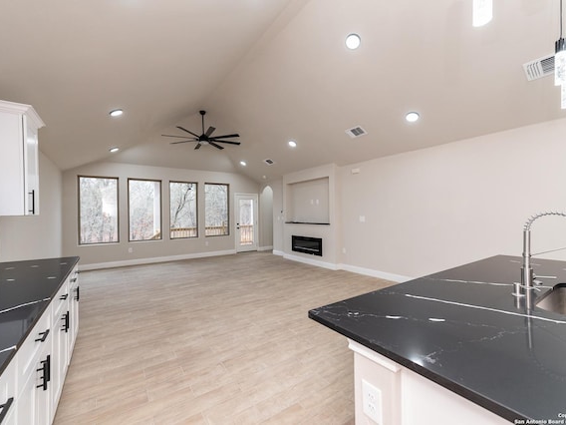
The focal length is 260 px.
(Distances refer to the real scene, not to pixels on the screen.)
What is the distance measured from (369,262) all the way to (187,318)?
381 centimetres

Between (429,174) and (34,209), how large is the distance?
17.6 ft

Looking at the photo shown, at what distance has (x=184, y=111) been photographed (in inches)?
204

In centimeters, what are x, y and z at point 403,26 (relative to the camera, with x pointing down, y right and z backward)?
(-201, 129, -286)

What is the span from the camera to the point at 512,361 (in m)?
0.77

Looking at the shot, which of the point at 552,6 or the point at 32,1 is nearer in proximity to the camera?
the point at 32,1

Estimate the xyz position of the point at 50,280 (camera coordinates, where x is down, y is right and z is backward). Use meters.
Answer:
(0.49, -1.69, -1.91)

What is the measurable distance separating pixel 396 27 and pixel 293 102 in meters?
2.06

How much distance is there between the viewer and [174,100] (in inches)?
164

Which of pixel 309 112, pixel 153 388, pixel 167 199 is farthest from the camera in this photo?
pixel 167 199

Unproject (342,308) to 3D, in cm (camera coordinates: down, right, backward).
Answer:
(44, 27, -122)

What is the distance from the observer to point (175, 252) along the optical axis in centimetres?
771

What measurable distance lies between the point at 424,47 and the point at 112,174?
7213mm

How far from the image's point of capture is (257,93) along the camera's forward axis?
4.80m

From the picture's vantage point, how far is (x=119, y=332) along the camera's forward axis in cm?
309

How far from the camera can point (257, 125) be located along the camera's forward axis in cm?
584

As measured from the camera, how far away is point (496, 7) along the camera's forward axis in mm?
2471

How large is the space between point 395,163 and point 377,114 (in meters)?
1.28

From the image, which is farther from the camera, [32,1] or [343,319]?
[32,1]

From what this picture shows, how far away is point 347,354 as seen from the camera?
8.35 feet

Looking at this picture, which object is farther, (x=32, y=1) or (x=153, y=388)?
(x=153, y=388)

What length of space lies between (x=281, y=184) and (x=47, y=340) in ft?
23.9

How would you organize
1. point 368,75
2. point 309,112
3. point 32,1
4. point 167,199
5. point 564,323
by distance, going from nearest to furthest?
point 564,323
point 32,1
point 368,75
point 309,112
point 167,199
